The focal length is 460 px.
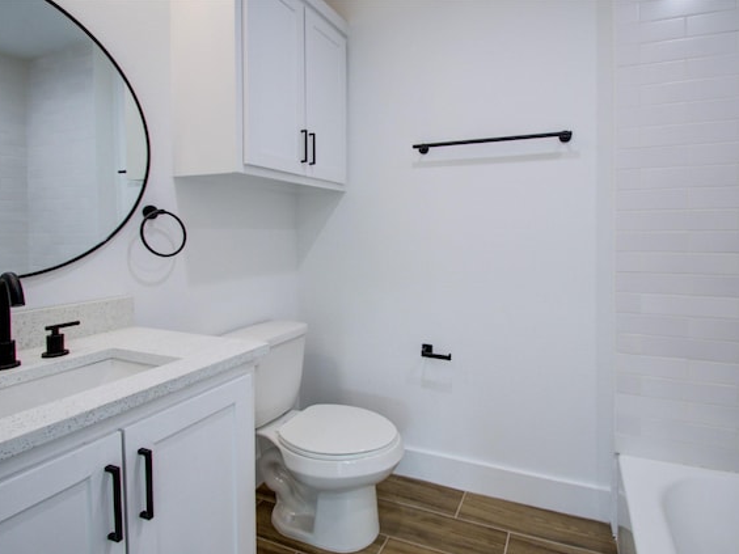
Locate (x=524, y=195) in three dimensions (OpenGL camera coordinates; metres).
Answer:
(0.66, 0.35, -1.99)

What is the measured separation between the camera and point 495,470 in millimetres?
2098

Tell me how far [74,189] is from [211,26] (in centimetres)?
70

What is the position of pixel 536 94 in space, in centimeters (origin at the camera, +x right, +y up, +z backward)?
(70, 76, -195)

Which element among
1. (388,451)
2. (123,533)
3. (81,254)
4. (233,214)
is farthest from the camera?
(233,214)

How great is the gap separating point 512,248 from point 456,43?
95 cm

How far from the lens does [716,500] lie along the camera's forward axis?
1.59 metres

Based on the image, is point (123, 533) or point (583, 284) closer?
point (123, 533)

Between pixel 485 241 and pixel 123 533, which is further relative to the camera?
pixel 485 241

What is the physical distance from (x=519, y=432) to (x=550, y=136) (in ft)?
4.18

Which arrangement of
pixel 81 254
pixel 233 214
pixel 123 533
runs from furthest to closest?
pixel 233 214, pixel 81 254, pixel 123 533

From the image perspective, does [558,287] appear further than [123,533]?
Yes

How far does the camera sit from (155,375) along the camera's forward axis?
1.00 metres

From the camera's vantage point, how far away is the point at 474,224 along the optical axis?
208 centimetres

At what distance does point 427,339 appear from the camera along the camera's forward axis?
87.0 inches

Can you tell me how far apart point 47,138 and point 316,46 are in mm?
1150

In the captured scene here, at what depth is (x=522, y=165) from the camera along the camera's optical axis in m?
1.98

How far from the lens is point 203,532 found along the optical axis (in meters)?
1.11

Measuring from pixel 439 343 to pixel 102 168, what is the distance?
5.05ft

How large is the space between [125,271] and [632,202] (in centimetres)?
181

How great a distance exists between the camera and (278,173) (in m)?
1.76

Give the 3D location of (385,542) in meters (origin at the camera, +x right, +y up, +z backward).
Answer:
(0.06, -1.02, -1.78)

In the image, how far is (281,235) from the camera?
91.9 inches
